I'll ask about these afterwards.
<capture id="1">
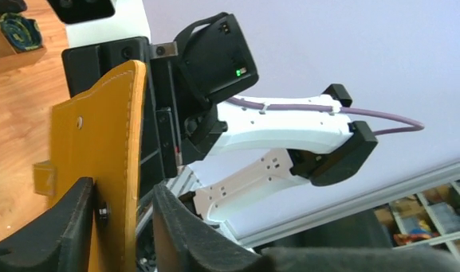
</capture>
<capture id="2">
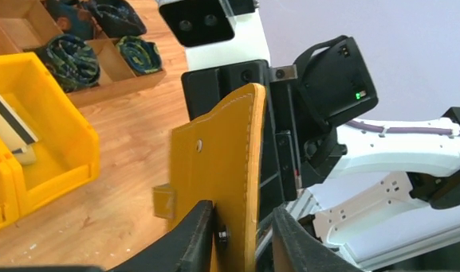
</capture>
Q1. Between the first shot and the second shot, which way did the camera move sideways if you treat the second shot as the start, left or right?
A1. right

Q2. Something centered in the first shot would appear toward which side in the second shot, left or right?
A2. right

